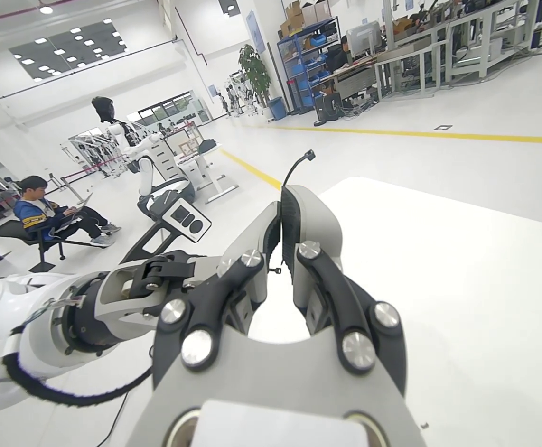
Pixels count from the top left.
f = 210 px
Along the camera's viewing axis, the table at (455,274) is 0.3 metres out.
Measured from the camera, the spot at pixel (235,136) is 5.1 metres away.
The camera is separated from the spot at pixel (119,2) by 4.7 metres.
The distance from the camera to the spot at pixel (490,329) is 0.3 metres.
In this image, the depth of the spot at pixel (443,162) is roughly 1.7 metres.
From the lens, the spot at pixel (499,131) is about 1.7 metres away.
